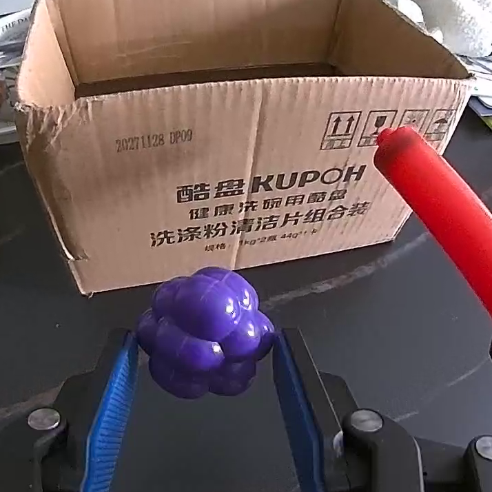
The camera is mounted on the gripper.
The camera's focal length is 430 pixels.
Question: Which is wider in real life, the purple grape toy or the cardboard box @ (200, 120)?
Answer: cardboard box

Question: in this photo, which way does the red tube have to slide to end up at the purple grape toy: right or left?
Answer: left

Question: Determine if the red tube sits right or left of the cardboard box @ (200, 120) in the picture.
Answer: right

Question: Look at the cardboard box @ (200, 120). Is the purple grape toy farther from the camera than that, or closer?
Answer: closer

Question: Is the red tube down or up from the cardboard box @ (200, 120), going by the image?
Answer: down

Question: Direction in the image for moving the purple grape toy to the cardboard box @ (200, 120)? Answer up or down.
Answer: up

